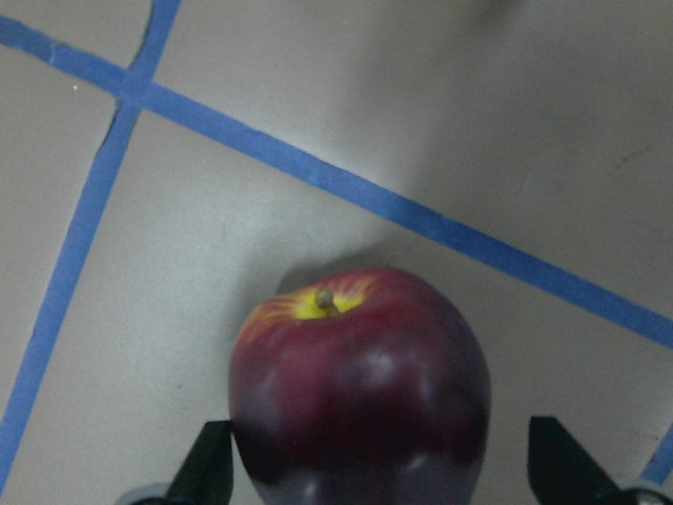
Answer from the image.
<question>Which is more close to camera, the surface at (81, 195) or the surface at (409, 381)?</question>
<answer>The surface at (409, 381)</answer>
<question>distance from camera to the surface at (321, 25) in centimeters? Don't use digits.</question>
<answer>Seventeen centimetres</answer>
<question>Compared to the surface at (201, 465), how much farther from the lens is the surface at (562, 130) in centimeters? Don't use digits.</question>
<answer>Five centimetres</answer>
<question>Find the depth of the surface at (425, 310). Use centimeters. Don't use digits.</question>
<answer>Fourteen centimetres</answer>
<question>How far is it from the surface at (409, 381) over to the surface at (562, 130) in centimeters? Don't use digits.</question>
<answer>Ten centimetres</answer>
